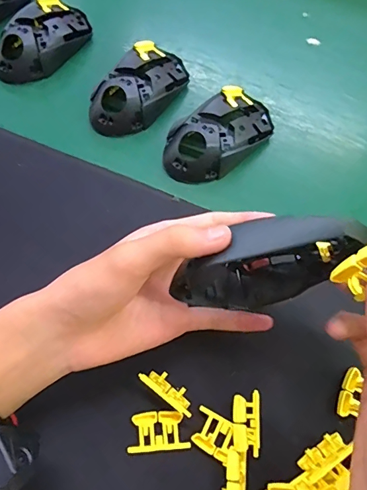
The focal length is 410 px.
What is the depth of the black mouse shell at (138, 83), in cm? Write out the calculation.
Edge pixels: (170, 53), (98, 133)
Physical size ≈ 10.9 cm
Size in pixels = √((170 − 98)² + (133 − 53)²) = 108 px
Distance = focal length × physical size ÷ size in pixels = 410 × 10.9 ÷ 108 = 41.4 cm
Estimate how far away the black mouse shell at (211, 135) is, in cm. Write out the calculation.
Edge pixels: (167, 175), (262, 103)
Physical size ≈ 11.3 cm
Size in pixels = √((262 − 167)² + (175 − 103)²) = 119 px
Distance = focal length × physical size ÷ size in pixels = 410 × 11.3 ÷ 119 = 38.9 cm
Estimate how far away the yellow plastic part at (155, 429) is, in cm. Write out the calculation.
Edge pixels: (127, 450), (190, 443)
Physical size ≈ 4.6 cm
Size in pixels = √((190 − 127)² + (450 − 443)²) = 63 px
Distance = focal length × physical size ÷ size in pixels = 410 × 4.6 ÷ 63 = 29.9 cm
